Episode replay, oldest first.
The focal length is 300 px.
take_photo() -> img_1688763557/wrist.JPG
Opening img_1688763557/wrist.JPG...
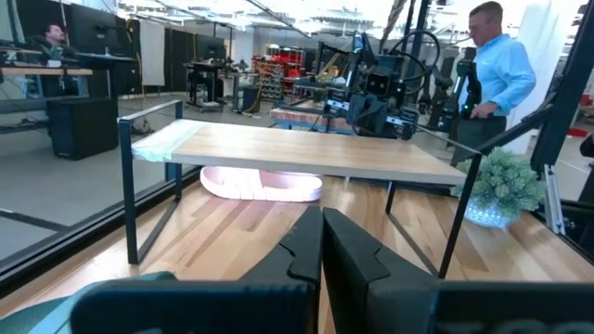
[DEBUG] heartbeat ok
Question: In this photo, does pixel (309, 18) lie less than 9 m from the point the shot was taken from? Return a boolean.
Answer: True

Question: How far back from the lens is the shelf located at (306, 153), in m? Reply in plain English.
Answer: It's roughly 0.4 m from the lens.

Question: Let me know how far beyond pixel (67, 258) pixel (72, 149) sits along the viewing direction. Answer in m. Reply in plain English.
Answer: 2.5 m more distance.

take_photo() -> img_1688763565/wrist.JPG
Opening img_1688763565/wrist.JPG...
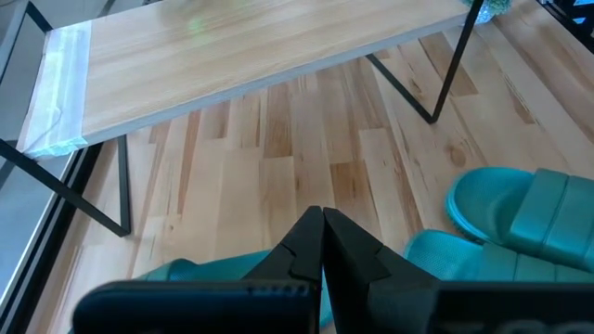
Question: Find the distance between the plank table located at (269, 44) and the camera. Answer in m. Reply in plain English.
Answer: I'd say 0.3 m.

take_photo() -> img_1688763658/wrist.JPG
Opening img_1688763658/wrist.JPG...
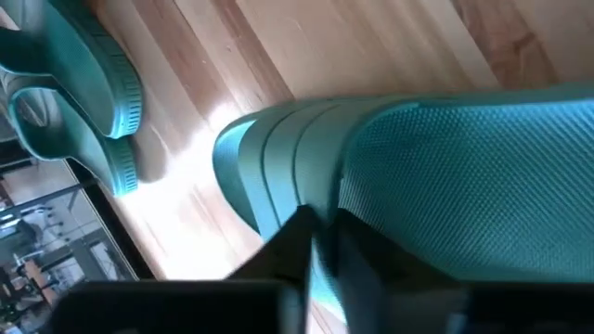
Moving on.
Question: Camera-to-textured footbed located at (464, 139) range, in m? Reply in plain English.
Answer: That's 0.1 m.

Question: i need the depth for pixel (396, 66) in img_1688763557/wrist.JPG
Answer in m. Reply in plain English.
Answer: Its depth is about 0.6 m.

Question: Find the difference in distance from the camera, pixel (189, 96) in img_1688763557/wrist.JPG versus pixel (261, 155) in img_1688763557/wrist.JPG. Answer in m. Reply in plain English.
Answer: Pixel (189, 96) in img_1688763557/wrist.JPG sits 4.5 m further back.

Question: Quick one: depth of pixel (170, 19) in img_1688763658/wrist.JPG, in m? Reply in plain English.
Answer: Close to 0.2 m.

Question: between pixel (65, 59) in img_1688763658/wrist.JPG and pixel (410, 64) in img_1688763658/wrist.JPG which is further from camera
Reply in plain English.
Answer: Pixel (65, 59) in img_1688763658/wrist.JPG is farther.

